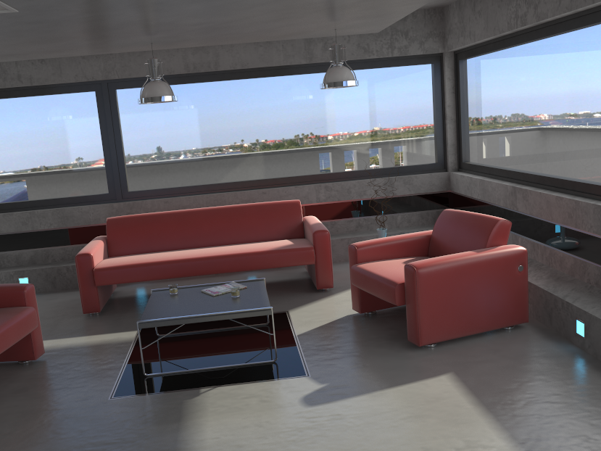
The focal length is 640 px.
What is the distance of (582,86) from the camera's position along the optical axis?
5459 millimetres

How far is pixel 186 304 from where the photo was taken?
512 cm

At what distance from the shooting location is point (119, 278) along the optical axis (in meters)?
6.38

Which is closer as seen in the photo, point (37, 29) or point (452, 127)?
point (37, 29)

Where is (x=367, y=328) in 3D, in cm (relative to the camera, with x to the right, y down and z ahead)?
(58, 88, 552)

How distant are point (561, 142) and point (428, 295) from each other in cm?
215

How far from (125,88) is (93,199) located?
1.43m

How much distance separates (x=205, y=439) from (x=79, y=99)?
212 inches

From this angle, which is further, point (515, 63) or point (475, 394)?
point (515, 63)

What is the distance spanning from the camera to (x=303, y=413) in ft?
13.2

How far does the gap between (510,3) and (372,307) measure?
316 cm

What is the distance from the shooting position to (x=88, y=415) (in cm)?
421

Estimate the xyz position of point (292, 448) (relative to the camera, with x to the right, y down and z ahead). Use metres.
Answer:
(-0.05, 1.25, 3.60)

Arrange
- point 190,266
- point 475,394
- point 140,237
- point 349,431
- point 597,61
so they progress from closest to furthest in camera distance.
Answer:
point 349,431 → point 475,394 → point 597,61 → point 190,266 → point 140,237

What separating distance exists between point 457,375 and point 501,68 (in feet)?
12.7

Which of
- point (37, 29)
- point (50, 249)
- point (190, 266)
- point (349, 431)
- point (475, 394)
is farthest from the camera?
point (50, 249)

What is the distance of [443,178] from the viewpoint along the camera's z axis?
8.36 metres

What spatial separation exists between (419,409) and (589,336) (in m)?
1.50

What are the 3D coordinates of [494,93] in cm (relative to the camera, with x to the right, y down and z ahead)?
(214, -146, 722)

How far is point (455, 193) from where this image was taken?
819cm

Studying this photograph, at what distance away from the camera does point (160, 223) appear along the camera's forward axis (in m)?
7.22

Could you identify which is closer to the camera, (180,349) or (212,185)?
(180,349)

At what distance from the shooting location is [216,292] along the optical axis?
212 inches
